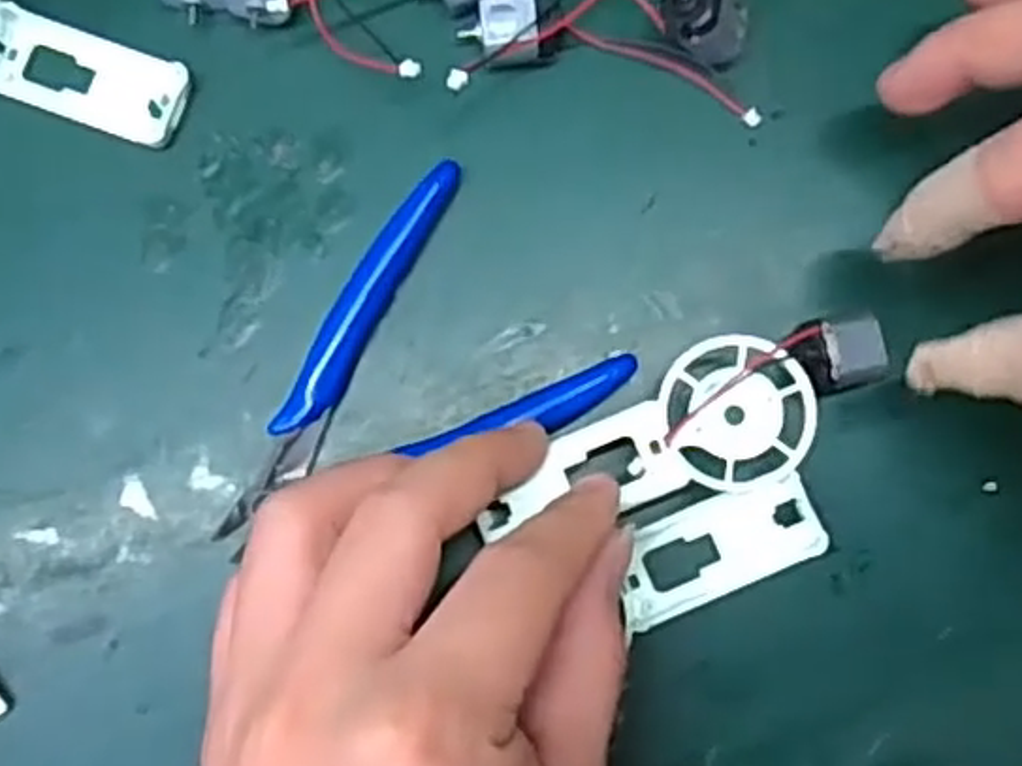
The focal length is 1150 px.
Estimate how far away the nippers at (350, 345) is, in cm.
31.9
